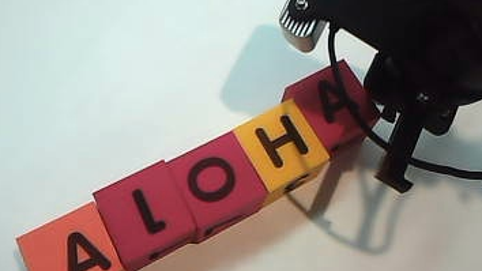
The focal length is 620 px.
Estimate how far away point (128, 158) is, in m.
0.460
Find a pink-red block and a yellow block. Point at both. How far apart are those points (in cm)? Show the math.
Pink-red block: pixel (219, 183), depth ≈ 40.7 cm
Yellow block: pixel (279, 142), depth ≈ 42.2 cm
Offset in the image plane ≈ 4.8 cm
Depth offset = 42.2 − 40.7 = 1.5 cm
Total distance = √(offset in the image plane² + depth offset²) = √(4.8² + 1.5²) = 5.0 cm
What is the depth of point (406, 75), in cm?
36.1
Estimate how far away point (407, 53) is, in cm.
35.5
